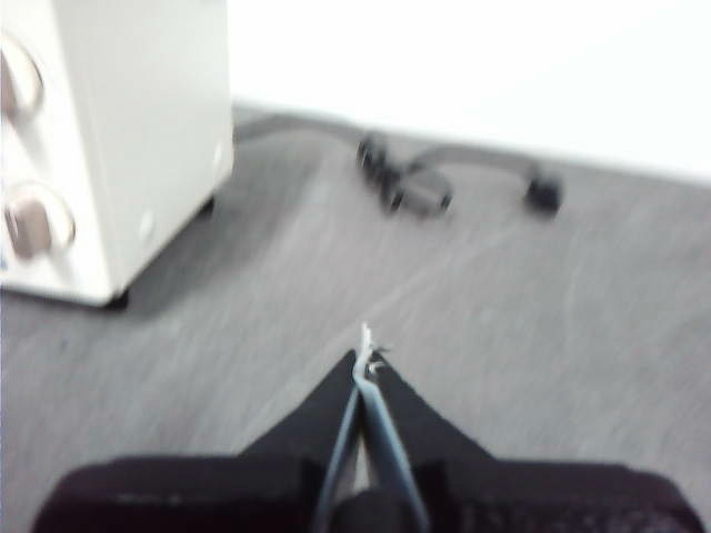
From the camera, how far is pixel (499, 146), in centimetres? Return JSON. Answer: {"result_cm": 69.7}
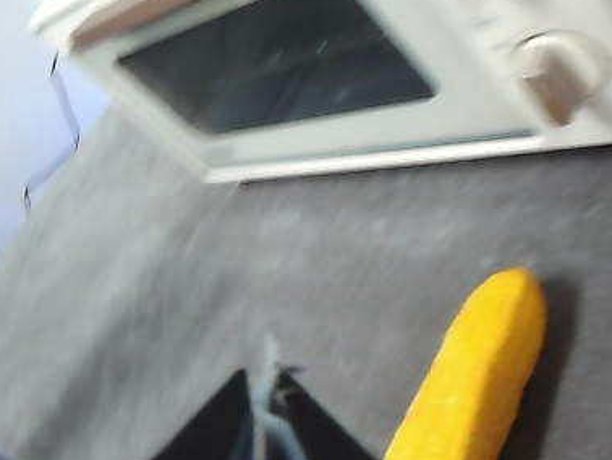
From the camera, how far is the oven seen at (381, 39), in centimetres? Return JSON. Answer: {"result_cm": 33.4}
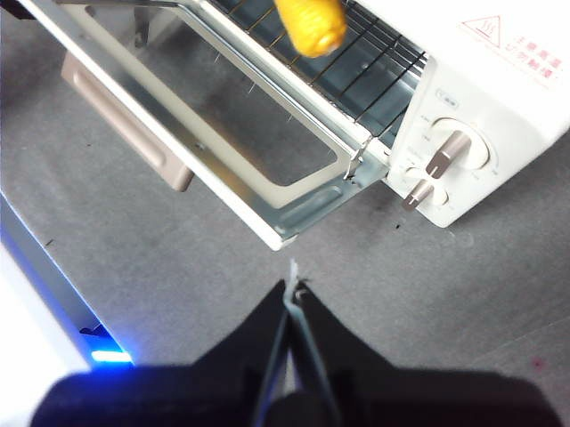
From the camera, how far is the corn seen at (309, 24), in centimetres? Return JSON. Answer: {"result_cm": 25.2}
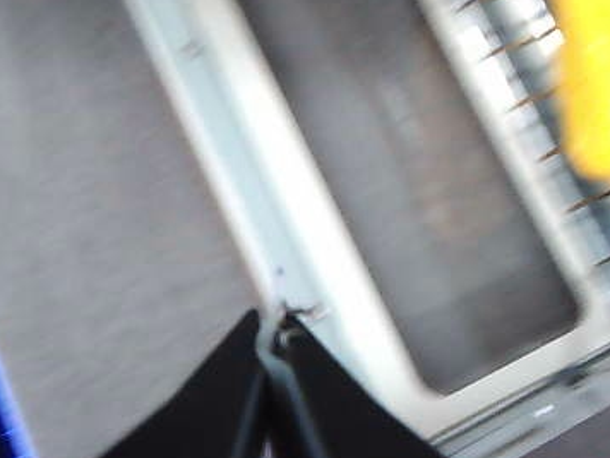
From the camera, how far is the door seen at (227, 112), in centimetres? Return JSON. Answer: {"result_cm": 31.1}
